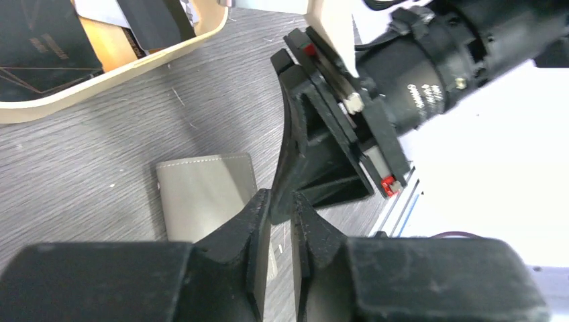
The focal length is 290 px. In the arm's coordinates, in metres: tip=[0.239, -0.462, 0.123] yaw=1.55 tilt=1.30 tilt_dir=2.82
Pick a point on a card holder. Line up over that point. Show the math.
Card holder: at (208, 184)
Going straight down, the gripper lands at: (191, 212)
Error right in the image: about 0.010 m
Error up in the image: about 0.021 m
Image right, in the arm's axes = (cos(yaw), sin(yaw)) = (cos(1.55), sin(1.55)) = (0.021, 1.000)
Image up, in the arm's axes = (-sin(yaw), cos(yaw)) = (-1.000, 0.021)
Move = error right * image right + error up * image up = 0.010 * (0.021, 1.000) + 0.021 * (-1.000, 0.021) = (-0.021, 0.010) m
Target = tip + move = (0.239, -0.462) + (-0.021, 0.010) = (0.218, -0.452) m
Distance to move = sqrt((-0.021)^2 + 0.010^2) = 0.023 m
Lined up before moving (within 0.02 m)? 0.023 >= 0.02, so no
